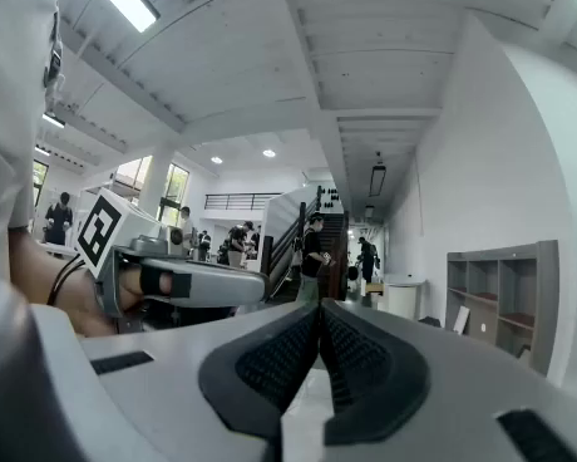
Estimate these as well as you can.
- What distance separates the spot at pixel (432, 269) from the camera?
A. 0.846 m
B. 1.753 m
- B. 1.753 m
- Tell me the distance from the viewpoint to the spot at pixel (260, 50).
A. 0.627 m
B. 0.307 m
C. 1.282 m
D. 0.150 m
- C. 1.282 m
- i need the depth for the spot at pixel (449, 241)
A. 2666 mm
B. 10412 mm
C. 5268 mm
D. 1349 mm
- D. 1349 mm
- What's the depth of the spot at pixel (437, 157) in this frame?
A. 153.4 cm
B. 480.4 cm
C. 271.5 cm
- A. 153.4 cm
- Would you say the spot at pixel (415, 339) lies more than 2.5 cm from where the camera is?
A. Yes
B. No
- A. Yes
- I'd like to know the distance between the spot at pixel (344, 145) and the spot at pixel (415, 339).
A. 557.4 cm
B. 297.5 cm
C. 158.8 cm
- B. 297.5 cm
